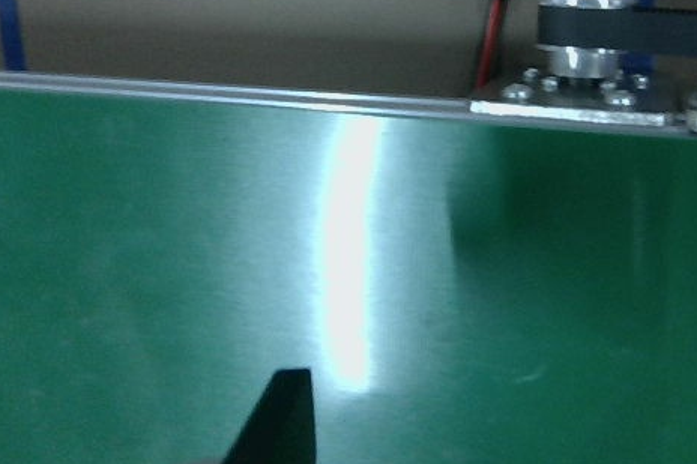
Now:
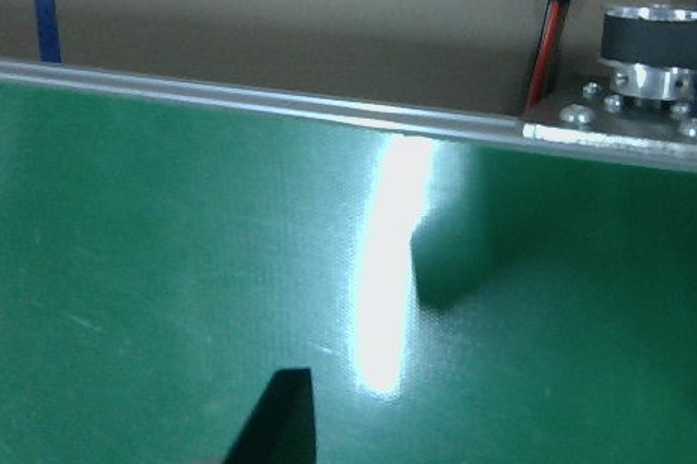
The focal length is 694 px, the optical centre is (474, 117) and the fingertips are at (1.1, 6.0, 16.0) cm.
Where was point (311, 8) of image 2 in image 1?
[272, 11]
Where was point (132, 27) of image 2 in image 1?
[98, 37]
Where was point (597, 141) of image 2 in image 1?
[535, 113]
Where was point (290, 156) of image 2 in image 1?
[268, 144]
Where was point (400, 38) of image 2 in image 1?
[357, 36]
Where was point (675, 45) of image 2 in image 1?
[602, 29]
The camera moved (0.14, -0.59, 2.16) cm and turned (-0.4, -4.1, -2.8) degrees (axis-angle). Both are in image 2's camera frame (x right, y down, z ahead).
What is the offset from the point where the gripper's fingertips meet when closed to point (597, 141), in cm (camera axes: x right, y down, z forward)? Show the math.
Match in image 1: (535, 113)
Lens distortion: small
Corrected for the turn = (535, 113) rotated by (0.4, 4.1, 2.8) degrees = (586, 112)
Disparity in y = 112 - 141 = -29 px
Pixels from centre = 112 - 117 = -5 px
Depth = (focal length * move down - pixels from centre * move ahead) / disparity = (694 * (-0.59) - (-5) * 2.16) / (-29) = (-409.46 - (-10.8)) / (-29) = -398.66 / (-29) = 13.7 cm
Right of the camera = (x - centre x) * depth / focal length = (597 - 474) * 13.7 / 694 = 2.4 cm
Down from the camera = (y - centre y) * depth / focal length = (141 - 117) * 13.7 / 694 = 0.5 cm
Offset = (right, down, depth) - fingertips = (2.4, 0.5, 13.7) - (1.1, 6.0, 16.0) = (1.3, -5.5, -2.3) cm
Would the fingertips close on that exact spot? no
